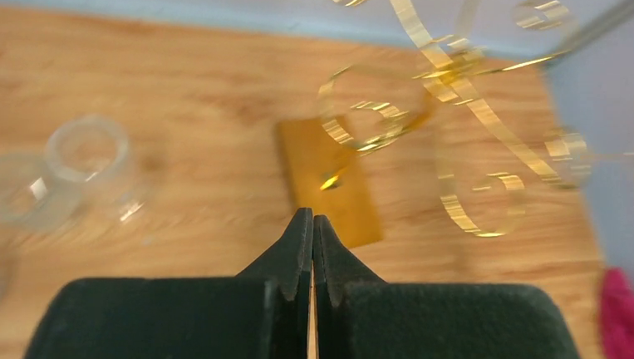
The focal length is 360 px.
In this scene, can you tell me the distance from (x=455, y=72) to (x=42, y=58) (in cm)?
54.3

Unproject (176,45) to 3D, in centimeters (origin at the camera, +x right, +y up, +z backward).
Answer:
(-22.2, 21.2, -56.0)

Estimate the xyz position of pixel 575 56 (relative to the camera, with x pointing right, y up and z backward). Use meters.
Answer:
(0.584, 0.279, -0.806)

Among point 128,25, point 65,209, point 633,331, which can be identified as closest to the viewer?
point 65,209

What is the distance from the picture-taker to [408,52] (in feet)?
2.322

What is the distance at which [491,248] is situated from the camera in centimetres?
62.4

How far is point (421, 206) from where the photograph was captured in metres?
0.607

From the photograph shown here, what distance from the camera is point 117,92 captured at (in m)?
0.509

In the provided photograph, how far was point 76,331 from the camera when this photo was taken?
1.21 inches

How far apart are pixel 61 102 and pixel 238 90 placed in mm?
244

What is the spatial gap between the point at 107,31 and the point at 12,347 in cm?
43.3

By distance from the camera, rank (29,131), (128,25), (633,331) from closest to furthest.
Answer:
(29,131), (128,25), (633,331)

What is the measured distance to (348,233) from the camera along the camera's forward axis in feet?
1.737

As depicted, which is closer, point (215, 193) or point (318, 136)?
point (215, 193)

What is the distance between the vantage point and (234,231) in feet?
1.641

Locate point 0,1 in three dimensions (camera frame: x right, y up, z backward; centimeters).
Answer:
(-45.5, 25.6, -50.5)

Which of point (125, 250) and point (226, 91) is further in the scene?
point (226, 91)

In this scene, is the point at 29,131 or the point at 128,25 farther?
the point at 128,25

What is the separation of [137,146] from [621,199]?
0.905 m

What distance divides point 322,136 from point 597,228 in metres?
0.635

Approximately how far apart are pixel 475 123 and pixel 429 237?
0.265 metres

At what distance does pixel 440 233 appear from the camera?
60.2 cm

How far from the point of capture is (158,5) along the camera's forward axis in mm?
571
